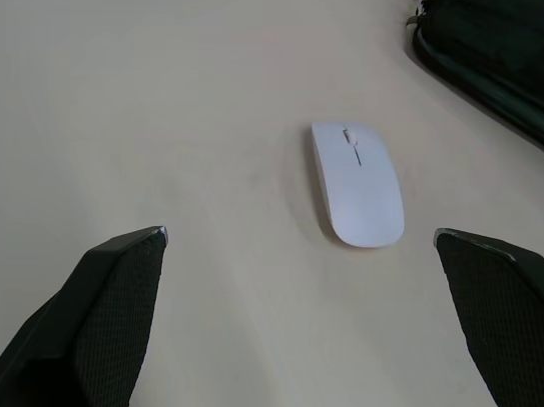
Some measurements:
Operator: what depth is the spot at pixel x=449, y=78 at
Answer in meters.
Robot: ~0.384 m
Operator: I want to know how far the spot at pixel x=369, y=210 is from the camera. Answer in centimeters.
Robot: ~26.6 cm
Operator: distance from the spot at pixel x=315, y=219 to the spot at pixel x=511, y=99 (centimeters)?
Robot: ~24.0 cm
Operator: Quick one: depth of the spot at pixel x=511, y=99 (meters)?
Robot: ~0.361 m
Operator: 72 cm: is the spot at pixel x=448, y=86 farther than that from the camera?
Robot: No
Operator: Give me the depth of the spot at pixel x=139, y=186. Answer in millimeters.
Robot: ~255 mm
